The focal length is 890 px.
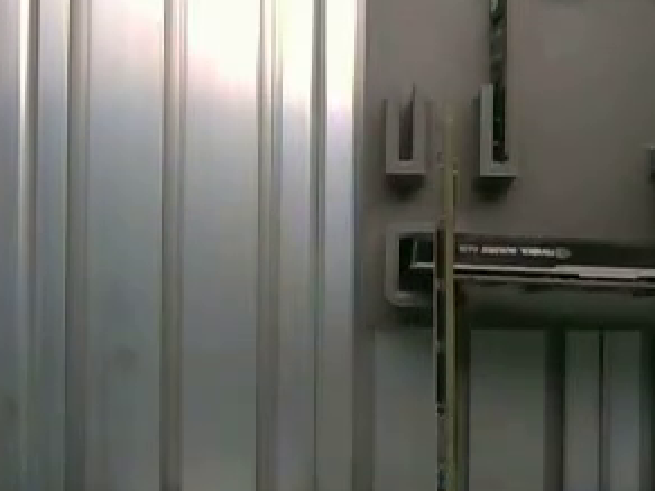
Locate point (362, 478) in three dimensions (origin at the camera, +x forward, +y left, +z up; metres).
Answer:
(0.360, -0.015, -0.096)

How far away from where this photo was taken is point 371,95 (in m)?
0.364

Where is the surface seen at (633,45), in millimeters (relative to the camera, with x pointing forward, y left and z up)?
(356, -125, 82)

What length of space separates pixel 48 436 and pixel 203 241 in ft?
0.335

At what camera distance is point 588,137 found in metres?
0.355

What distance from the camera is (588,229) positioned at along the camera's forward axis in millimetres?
352

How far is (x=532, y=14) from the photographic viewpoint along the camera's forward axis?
0.360 metres

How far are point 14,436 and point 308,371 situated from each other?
123 mm

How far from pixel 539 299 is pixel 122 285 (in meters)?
0.171

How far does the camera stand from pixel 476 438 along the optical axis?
1.177 ft

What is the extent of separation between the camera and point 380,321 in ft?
1.190

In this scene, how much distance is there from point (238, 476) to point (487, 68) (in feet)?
0.640

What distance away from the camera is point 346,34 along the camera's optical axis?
0.371 metres

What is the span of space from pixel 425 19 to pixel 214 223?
0.394 feet

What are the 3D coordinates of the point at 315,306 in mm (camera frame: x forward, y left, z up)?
(365, 5, -25)

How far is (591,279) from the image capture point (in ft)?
0.921

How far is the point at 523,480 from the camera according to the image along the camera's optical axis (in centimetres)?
35.6

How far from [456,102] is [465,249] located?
95 mm

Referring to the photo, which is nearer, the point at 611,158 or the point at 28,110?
the point at 611,158
